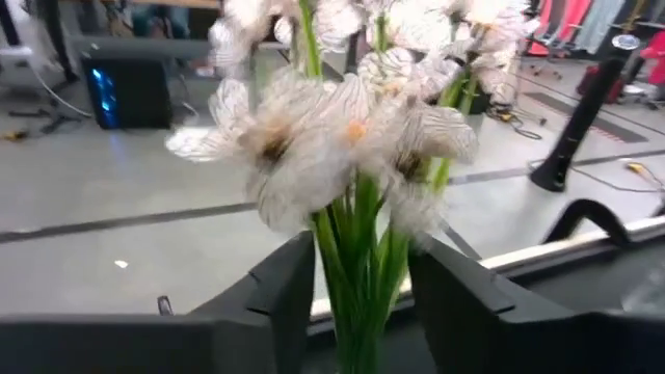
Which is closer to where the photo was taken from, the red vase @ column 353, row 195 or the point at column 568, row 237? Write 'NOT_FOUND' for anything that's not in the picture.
NOT_FOUND

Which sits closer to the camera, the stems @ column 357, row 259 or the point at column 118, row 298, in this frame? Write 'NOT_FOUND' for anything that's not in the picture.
stems @ column 357, row 259

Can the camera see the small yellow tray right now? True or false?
False.

